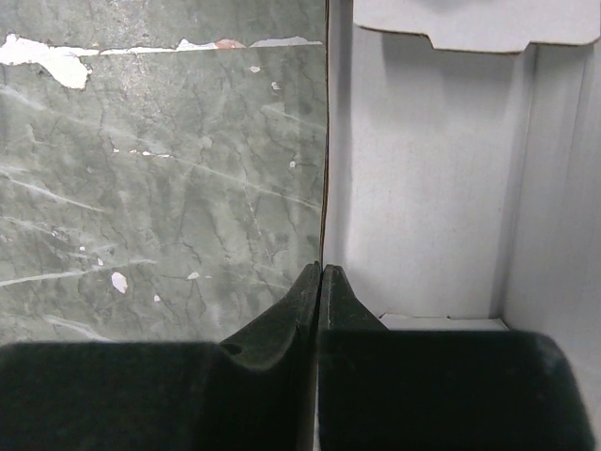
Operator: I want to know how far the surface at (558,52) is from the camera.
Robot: About 0.131 m
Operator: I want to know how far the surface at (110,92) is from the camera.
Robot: About 0.151 m
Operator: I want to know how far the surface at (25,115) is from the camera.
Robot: About 0.154 m
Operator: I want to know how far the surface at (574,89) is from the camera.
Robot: About 0.127 m
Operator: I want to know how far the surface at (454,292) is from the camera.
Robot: About 0.161 m
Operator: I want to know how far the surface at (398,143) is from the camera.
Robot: About 0.151 m
